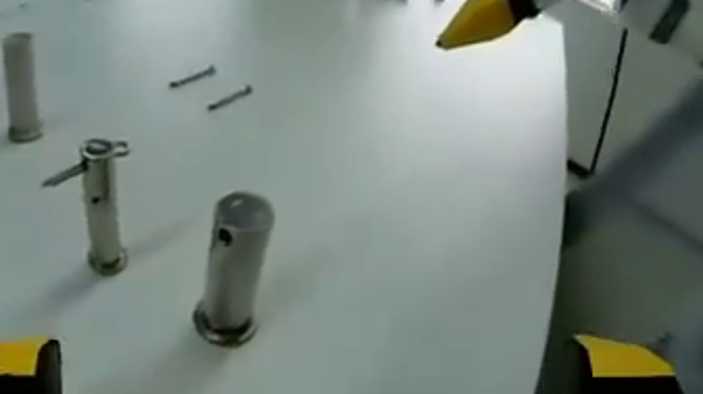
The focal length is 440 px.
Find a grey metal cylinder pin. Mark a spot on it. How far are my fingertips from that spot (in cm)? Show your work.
Where the fingertips would meet: pixel (317, 362), depth ≈ 11.6 cm
Grey metal cylinder pin: pixel (245, 215), depth ≈ 14.1 cm
Ahead = object depth − fingertip depth = 14.1 − 11.6 = 2.5 cm
Right of the fingertips ≈ -2.3 cm
Down from the fingertips ≈ -3.9 cm
Distance = √(ahead² + right² + down²) = √(2.5² + (-2.3)² + (-3.9)²) = 5.2 cm
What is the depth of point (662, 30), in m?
0.234
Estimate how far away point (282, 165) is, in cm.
28.3
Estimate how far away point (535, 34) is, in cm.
106.1
